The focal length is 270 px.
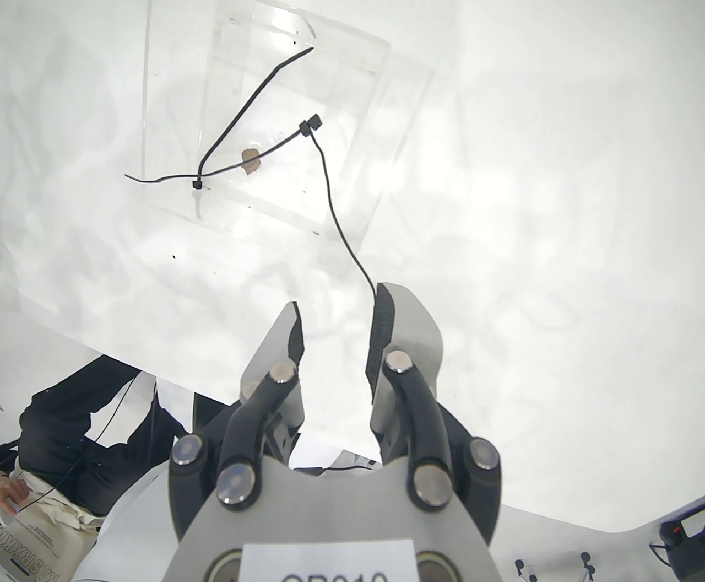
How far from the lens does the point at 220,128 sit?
0.148 meters

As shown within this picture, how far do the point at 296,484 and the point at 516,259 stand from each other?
0.547 ft

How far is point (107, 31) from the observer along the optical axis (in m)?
0.127

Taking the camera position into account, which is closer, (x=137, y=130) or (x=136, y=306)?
(x=137, y=130)

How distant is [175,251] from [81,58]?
5.05 inches

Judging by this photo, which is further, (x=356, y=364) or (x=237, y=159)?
(x=356, y=364)

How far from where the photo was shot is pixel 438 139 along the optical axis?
0.137 metres

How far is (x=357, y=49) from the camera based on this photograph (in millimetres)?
122

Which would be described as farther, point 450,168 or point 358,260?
point 358,260

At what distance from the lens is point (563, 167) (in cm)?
13.2

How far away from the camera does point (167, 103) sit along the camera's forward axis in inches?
5.67

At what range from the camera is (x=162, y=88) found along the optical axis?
140 mm

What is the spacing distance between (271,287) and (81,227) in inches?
6.19

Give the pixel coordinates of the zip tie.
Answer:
(331, 203)

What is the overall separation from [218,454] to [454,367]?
0.596ft

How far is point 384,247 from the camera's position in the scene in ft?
0.560

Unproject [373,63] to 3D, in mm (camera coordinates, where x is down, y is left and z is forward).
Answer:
(-115, -13, 124)

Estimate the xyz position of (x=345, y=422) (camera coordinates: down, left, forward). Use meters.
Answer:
(0.126, 0.003, 0.258)
